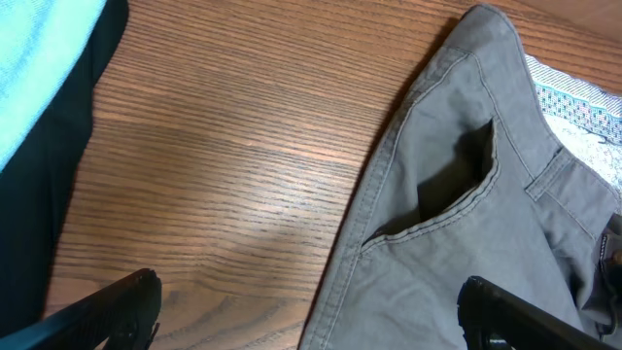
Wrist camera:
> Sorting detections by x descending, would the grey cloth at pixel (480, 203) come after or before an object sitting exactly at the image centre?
before
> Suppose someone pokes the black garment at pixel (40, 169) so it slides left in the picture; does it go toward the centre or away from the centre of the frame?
away from the centre
